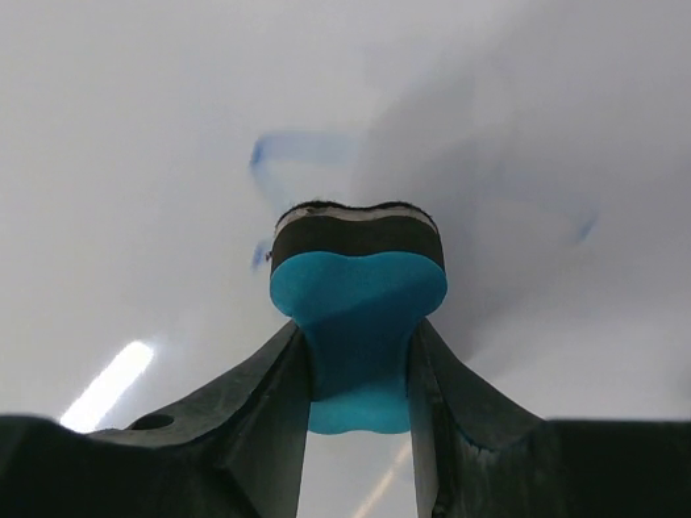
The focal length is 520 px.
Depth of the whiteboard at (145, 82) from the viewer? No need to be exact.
14 cm
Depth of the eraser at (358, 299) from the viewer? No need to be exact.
12 cm
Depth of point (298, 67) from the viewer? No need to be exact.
13 cm
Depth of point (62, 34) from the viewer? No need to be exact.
14 cm
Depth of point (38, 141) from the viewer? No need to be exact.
15 cm
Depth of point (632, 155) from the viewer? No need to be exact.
13 cm
